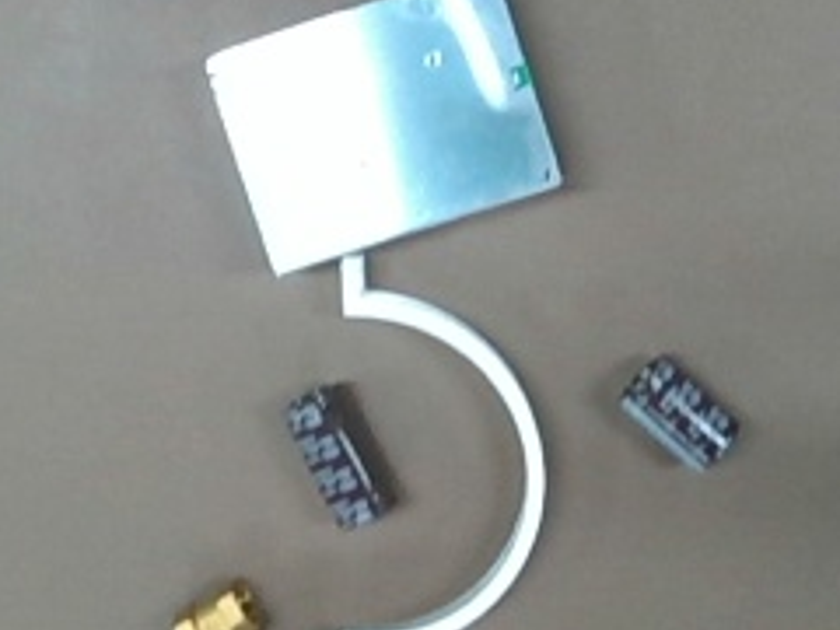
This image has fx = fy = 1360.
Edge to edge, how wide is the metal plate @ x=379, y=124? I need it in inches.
approximately 5.2 inches
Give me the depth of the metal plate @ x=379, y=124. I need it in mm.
approximately 582 millimeters
